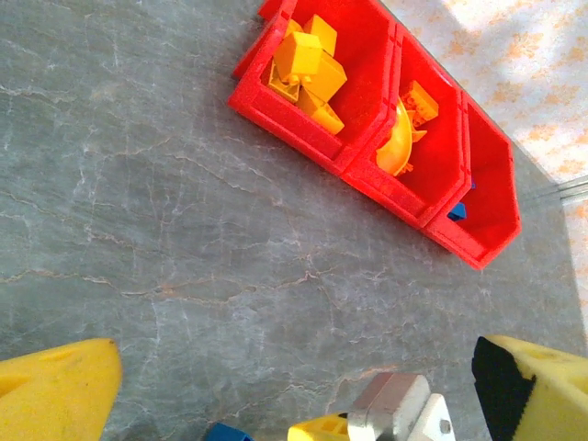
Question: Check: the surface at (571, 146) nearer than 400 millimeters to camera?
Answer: No

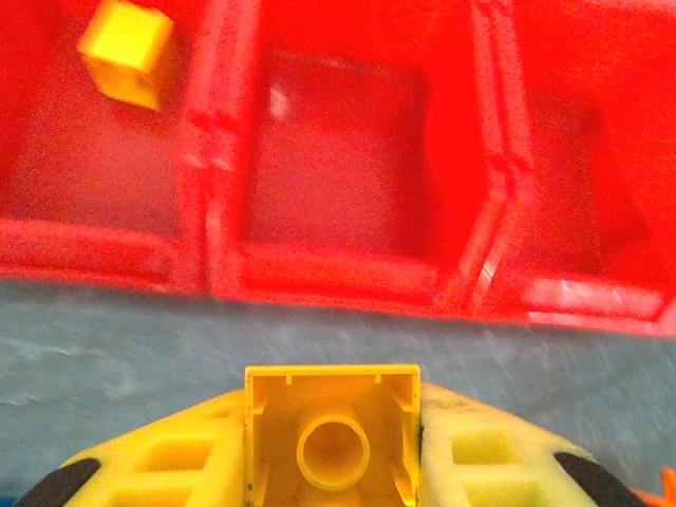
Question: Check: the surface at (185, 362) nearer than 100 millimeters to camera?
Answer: No

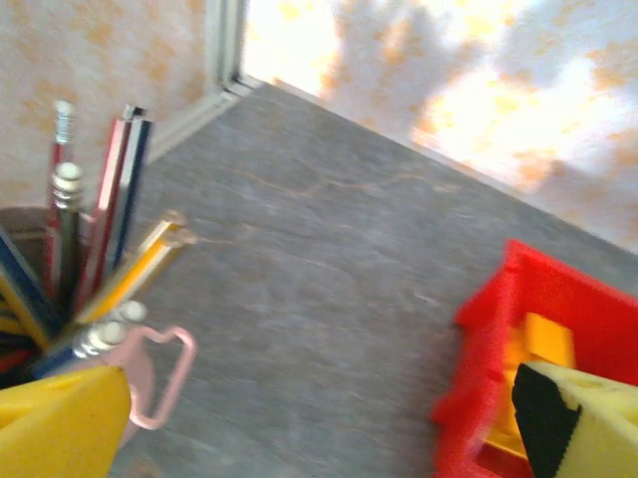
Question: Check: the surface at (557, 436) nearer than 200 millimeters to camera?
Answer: Yes

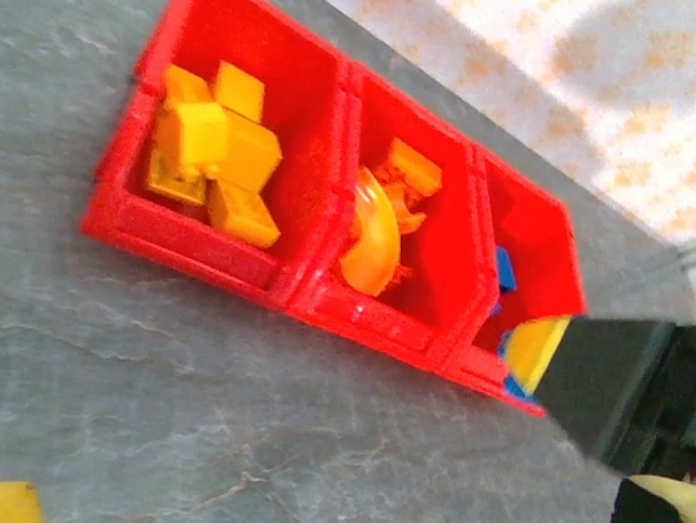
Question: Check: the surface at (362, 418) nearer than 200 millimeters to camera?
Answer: No

